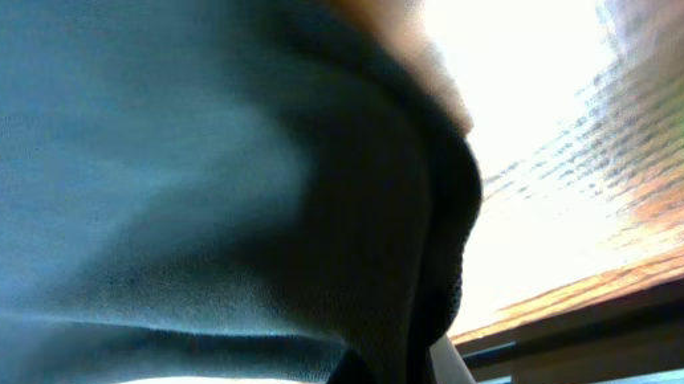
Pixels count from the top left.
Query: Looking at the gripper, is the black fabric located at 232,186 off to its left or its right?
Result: left
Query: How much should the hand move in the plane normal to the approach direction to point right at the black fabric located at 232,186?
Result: left by 42 mm, up by 25 mm
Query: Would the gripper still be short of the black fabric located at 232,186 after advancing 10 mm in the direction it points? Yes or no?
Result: yes
